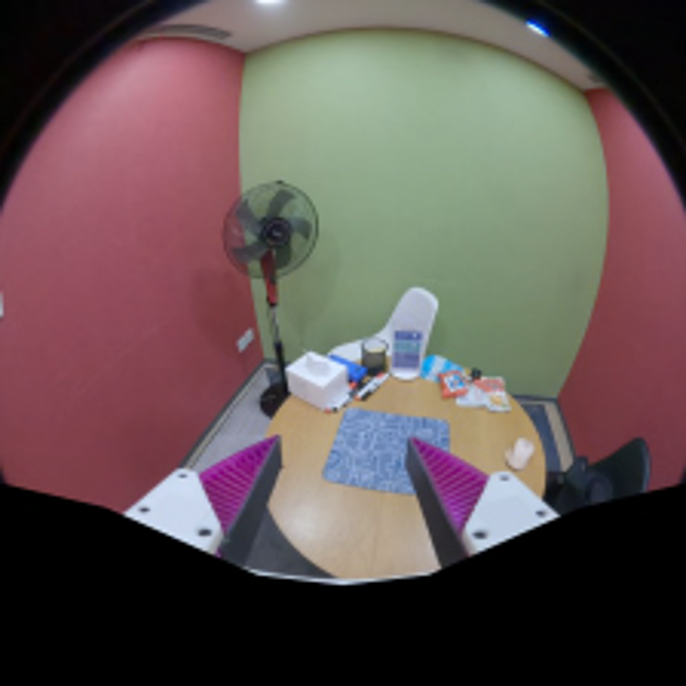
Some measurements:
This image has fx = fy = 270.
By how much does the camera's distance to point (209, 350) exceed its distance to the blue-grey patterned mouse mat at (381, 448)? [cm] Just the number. 84.3
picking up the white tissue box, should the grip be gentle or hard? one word Gentle
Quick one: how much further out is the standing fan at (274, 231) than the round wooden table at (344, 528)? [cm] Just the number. 58.2
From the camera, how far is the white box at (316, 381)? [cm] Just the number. 73.3
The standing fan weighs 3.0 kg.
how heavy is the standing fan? The standing fan weighs 3.0 kg.
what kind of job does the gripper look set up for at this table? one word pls Manipulation
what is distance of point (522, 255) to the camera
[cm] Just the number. 122.7
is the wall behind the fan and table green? Yes, the back wall is green.
